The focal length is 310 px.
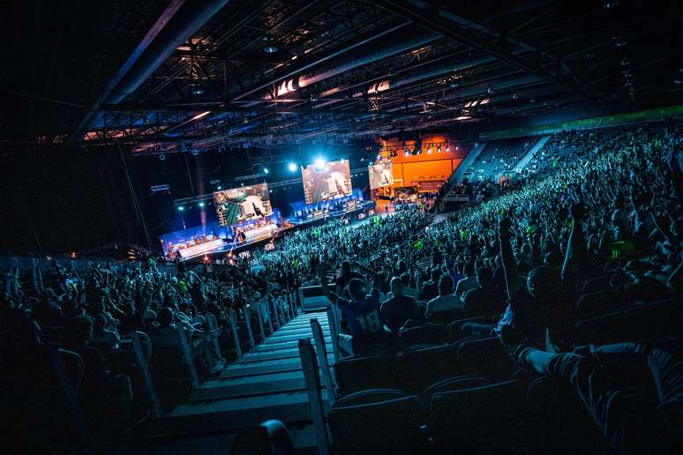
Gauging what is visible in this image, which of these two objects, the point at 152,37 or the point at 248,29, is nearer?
the point at 152,37

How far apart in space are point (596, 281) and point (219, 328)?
4.91m

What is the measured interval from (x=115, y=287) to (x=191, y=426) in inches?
319

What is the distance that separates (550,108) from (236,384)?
28.3 metres

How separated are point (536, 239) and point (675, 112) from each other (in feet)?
73.1

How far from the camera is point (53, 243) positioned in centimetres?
1683

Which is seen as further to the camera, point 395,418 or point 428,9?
point 428,9

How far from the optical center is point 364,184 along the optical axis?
36.4 metres

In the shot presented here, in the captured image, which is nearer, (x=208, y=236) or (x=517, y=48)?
(x=517, y=48)

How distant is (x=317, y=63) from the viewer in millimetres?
6477

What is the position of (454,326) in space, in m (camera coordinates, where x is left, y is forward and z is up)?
(-1.13, 3.13, -1.00)

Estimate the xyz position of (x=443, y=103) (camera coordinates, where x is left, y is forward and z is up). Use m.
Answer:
(-5.10, 15.58, 6.21)

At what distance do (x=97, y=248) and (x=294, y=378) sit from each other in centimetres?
2016

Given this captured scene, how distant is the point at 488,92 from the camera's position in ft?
40.3

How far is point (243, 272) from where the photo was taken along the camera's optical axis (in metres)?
13.5

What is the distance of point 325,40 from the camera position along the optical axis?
7117mm

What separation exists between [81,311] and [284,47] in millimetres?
6758

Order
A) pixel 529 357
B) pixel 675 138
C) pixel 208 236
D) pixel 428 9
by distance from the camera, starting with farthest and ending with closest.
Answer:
pixel 208 236 > pixel 675 138 > pixel 428 9 > pixel 529 357

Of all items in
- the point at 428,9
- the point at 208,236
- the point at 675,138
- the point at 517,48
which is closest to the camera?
the point at 428,9

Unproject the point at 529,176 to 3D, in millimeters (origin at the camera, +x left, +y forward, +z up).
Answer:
(-14032, 23172, 3779)

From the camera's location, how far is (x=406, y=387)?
2.21m

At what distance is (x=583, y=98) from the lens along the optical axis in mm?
16797

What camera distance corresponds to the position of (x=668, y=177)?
755cm
